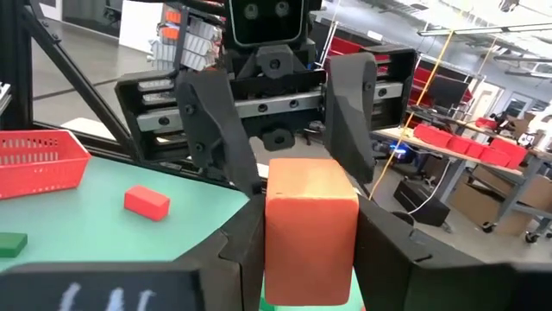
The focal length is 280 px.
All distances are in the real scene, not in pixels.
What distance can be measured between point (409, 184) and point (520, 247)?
1.18 m

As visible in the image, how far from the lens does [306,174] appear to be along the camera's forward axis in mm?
108

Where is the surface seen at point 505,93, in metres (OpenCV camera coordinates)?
(3.324, -0.916, 3.999)

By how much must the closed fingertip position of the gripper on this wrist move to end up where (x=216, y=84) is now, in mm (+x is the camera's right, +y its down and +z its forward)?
(-44, -58, 44)

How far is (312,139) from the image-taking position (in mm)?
3837

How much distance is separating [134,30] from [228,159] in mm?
4734

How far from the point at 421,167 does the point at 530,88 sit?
7.052ft

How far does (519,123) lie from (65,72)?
3.54m

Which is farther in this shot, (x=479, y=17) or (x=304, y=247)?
(x=479, y=17)

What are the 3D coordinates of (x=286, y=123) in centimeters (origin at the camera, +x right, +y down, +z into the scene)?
(0.6, -2.3, 18.8)

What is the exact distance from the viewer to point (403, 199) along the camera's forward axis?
2875mm

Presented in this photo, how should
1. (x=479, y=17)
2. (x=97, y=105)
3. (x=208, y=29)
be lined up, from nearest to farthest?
(x=97, y=105), (x=208, y=29), (x=479, y=17)

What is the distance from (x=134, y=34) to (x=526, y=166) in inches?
196.45

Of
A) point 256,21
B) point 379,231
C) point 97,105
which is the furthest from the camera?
point 97,105

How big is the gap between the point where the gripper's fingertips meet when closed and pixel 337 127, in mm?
46

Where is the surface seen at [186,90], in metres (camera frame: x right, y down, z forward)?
(-0.051, -0.038, 0.157)

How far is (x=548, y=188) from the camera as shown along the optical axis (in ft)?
8.64

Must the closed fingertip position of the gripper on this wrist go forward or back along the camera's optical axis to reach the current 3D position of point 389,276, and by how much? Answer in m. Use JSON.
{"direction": "back", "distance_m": 0.041}

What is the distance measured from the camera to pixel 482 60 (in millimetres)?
3997

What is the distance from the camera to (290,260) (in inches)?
3.70

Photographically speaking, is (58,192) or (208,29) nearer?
(58,192)

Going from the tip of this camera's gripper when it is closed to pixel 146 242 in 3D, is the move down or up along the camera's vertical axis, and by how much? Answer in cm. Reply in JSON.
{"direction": "down", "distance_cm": 9.5}

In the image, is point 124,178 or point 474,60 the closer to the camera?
point 124,178

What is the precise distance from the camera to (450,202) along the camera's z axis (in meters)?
3.17

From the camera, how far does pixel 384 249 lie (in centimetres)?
7.0

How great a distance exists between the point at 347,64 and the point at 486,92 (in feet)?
15.73

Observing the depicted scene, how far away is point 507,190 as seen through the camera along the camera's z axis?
8.968 ft
